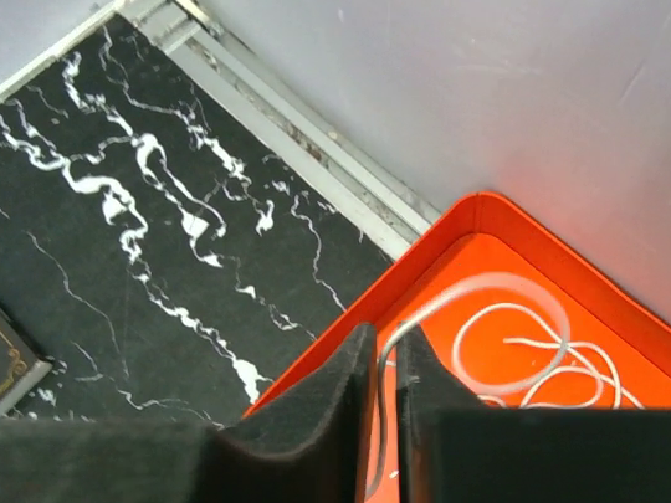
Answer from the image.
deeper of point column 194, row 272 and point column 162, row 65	point column 162, row 65
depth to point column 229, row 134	0.39 meters
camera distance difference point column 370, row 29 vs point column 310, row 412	0.17 meters
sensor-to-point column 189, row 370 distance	0.33 meters
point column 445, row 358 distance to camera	0.30 meters
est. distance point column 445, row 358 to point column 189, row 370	0.15 meters
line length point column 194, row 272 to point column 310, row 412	0.29 meters
